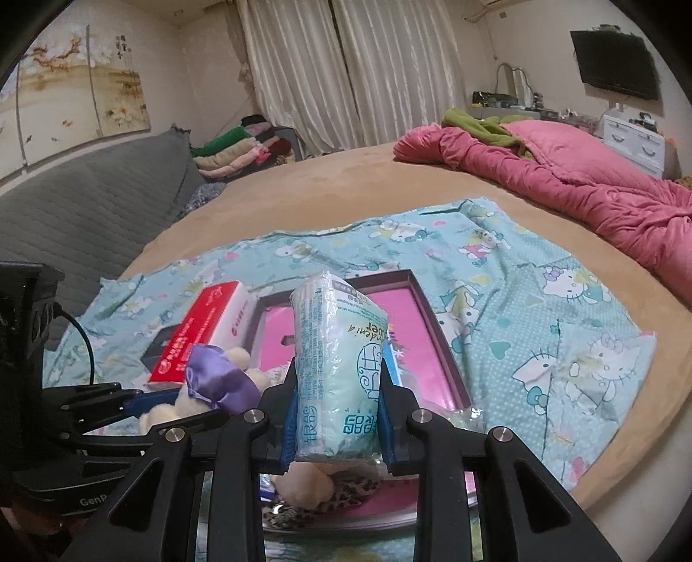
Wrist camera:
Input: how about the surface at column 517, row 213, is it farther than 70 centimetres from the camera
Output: No
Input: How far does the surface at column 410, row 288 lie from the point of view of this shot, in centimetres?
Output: Approx. 37 centimetres
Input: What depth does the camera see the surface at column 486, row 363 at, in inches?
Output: Approx. 10 inches
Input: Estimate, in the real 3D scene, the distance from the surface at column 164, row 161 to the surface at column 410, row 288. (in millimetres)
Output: Approx. 1668 millimetres
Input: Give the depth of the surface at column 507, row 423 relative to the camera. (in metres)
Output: Approx. 0.19 metres
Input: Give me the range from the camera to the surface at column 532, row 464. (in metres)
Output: Approx. 0.05 metres
